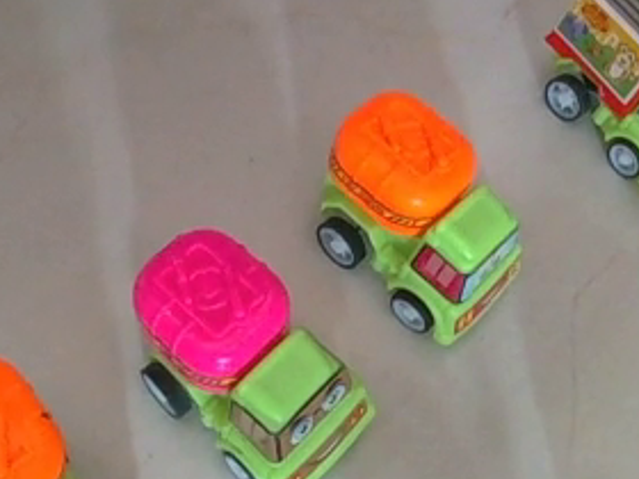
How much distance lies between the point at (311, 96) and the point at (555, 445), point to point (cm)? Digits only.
10.5

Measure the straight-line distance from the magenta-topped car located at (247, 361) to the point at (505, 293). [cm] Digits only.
7.7

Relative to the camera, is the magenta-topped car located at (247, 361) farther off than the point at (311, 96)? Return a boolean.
False

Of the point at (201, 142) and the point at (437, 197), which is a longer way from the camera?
point at (201, 142)

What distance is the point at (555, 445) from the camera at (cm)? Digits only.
20.6

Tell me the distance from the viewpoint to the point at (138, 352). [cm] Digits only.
20.0

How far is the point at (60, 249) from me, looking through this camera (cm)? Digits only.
20.8

